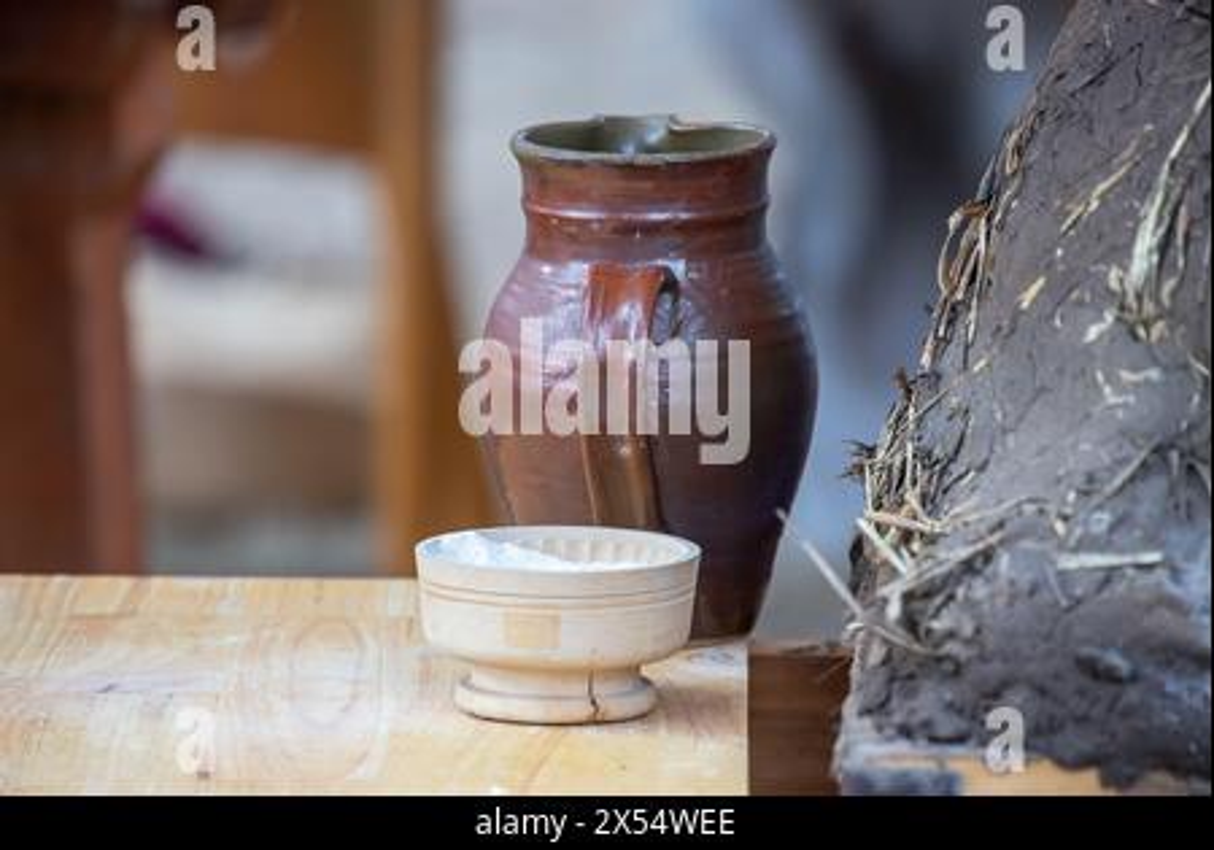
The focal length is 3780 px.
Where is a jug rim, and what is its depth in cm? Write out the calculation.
Position in the image: (640, 141)
Edge pixels: (511, 141), (772, 138)
Size in the image = √((772 − 511)² + (141 − 138)²) = 261 px
True size ≈ 12.6 cm
Distance = focal length × true size ÷ size in the image = 3780 × 12.6 ÷ 261 = 182.5 cm
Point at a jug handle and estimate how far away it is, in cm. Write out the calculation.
Position in the image: (632, 449)
Edge pixels: (619, 524), (621, 265)
Size in the image = √((621 − 619)² + (524 − 265)²) = 259 px
True size ≈ 11.8 cm
Distance = focal length × true size ÷ size in the image = 3780 × 11.8 ÷ 259 = 172.2 cm
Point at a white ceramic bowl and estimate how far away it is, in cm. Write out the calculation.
Position in the image: (557, 616)
Edge pixels: (422, 619), (689, 616)
Size in the image = √((689 − 422)² + (619 − 616)²) = 267 px
True size ≈ 11.3 cm
Distance = focal length × true size ÷ size in the image = 3780 × 11.3 ÷ 267 = 160.0 cm
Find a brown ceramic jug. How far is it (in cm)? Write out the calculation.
Position in the image: (659, 284)
Edge pixels: (621, 122), (708, 635)
Size in the image = √((708 − 621)² + (635 − 122)²) = 520 px
True size ≈ 24.0 cm
Distance = focal length × true size ÷ size in the image = 3780 × 24.0 ÷ 520 = 174.5 cm
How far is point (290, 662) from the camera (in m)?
1.727
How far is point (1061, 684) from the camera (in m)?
1.474
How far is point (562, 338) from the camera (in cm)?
173.8
